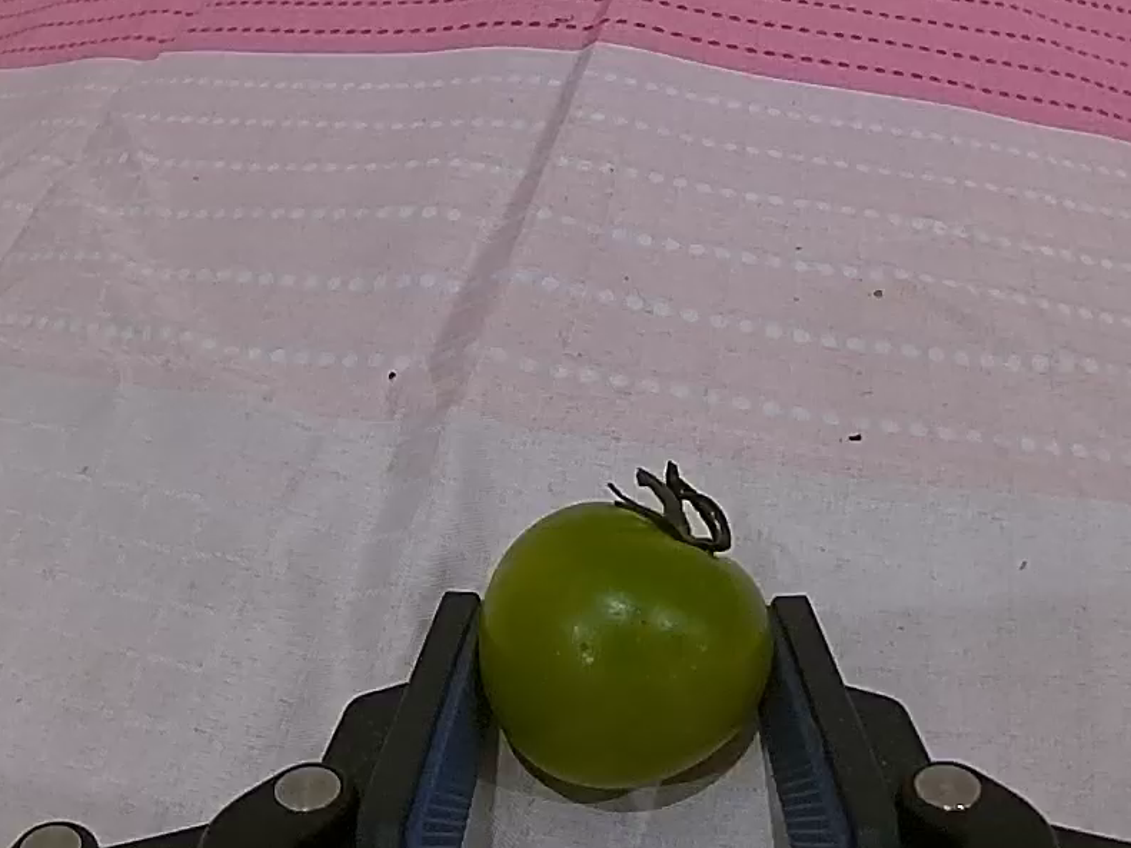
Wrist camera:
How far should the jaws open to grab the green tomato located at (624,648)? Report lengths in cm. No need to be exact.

Probably around 4 centimetres.

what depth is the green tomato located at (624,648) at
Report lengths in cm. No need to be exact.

Roughly 10 centimetres.

